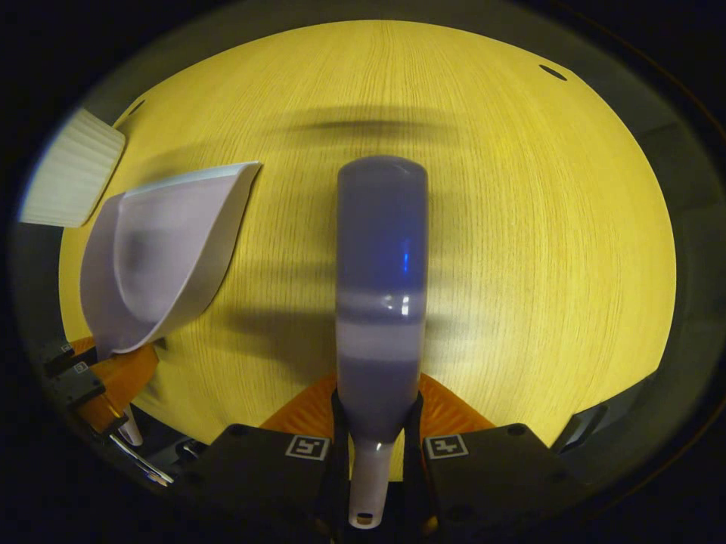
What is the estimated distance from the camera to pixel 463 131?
12.8 cm

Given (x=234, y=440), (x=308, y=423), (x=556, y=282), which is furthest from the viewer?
(x=556, y=282)

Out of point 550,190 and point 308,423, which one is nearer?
point 308,423

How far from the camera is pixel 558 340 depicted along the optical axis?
119 mm

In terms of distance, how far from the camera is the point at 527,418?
4.84 inches

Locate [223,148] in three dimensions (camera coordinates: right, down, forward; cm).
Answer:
(-10.8, -10.9, 14.1)

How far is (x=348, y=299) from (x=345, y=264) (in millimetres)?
15

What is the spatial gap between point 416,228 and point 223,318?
0.136 metres

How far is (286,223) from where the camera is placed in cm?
13.8

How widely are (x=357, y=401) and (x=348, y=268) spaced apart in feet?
0.205

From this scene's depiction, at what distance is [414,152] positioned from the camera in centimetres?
13.1

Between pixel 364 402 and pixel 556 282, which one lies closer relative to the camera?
pixel 364 402

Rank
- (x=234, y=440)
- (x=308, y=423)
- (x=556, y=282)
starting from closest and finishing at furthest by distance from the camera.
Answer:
(x=234, y=440)
(x=308, y=423)
(x=556, y=282)

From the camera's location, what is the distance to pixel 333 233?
5.39 inches

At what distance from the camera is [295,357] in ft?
0.451

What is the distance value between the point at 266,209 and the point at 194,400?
19.5 cm

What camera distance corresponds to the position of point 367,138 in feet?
0.440

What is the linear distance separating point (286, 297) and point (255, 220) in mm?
59

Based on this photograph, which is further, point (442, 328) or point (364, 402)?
point (442, 328)

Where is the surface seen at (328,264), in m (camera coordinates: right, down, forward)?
(-0.020, -0.005, 0.137)

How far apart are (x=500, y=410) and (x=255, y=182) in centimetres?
24.7

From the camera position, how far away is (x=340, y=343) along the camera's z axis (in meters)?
0.093

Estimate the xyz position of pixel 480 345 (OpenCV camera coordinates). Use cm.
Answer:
(7.0, 5.0, 12.6)
